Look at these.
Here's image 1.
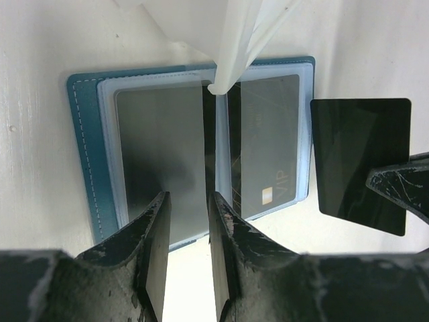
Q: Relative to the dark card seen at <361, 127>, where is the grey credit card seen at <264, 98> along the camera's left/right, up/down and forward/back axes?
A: left: 5.4 centimeters, up: 1.7 centimeters, forward: 0.5 centimeters
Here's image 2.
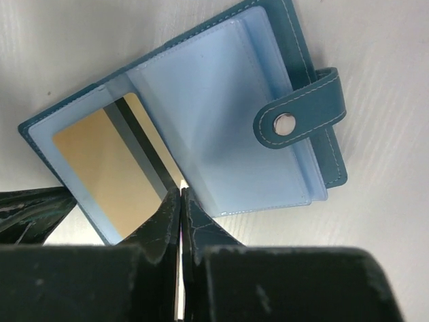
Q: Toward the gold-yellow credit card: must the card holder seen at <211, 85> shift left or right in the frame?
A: left
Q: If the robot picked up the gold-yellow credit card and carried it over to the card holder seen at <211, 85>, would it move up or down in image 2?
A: up
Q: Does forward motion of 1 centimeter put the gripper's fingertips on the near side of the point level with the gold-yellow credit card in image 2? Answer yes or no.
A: yes
